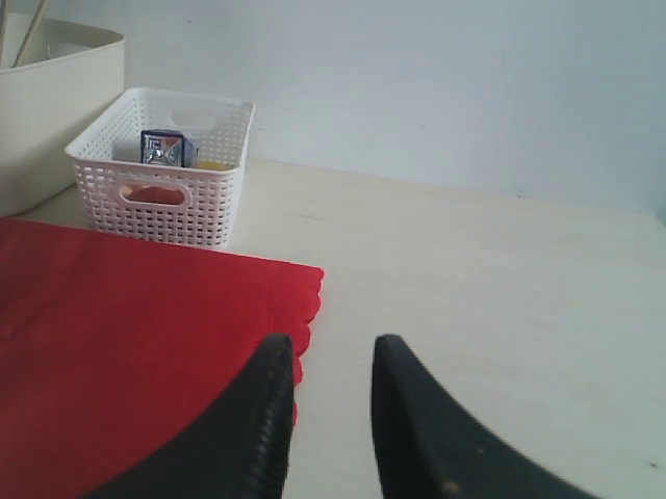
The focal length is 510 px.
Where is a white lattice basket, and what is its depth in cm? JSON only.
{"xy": [219, 135], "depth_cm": 63.8}
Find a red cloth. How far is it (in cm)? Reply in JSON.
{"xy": [126, 333], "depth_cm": 37.3}
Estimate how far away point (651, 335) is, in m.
0.473
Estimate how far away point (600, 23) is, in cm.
57.4
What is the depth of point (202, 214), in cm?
46.6
